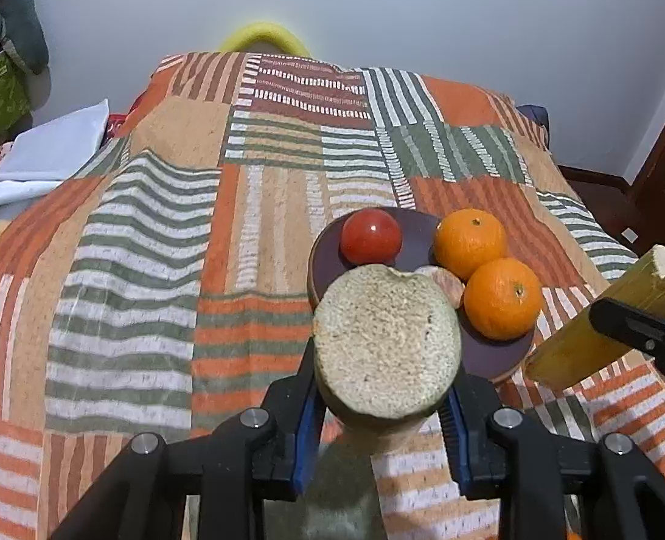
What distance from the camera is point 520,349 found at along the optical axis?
260 mm

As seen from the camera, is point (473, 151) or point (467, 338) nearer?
point (467, 338)

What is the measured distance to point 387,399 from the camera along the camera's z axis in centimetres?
8.2

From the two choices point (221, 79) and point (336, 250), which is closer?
point (336, 250)

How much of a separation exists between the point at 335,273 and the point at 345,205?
11.7 centimetres

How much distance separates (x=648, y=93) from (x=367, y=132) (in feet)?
6.489

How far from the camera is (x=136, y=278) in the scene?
0.264 meters

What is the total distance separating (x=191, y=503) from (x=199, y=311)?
0.137m

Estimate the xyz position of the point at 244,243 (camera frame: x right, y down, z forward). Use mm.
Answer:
(-75, -22, 311)

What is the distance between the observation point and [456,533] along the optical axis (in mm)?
174

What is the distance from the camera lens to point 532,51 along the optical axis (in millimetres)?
1187

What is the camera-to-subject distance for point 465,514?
0.598 feet

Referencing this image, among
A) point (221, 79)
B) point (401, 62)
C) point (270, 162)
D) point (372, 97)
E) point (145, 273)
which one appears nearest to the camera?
point (145, 273)

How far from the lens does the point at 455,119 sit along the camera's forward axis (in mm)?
517

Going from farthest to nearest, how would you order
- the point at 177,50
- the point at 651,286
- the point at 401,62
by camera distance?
1. the point at 401,62
2. the point at 177,50
3. the point at 651,286

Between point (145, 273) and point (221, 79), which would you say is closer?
point (145, 273)

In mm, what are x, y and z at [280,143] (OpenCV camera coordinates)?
(-67, -152, 436)

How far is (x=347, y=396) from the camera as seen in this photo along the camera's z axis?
0.083 m

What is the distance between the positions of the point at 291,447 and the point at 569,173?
7.046 ft

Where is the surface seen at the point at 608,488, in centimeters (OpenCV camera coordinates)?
(5.1, 4.4, 4.8)

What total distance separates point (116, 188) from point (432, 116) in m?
0.437

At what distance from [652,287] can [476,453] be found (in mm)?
135

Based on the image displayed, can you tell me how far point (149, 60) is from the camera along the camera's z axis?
3.551ft
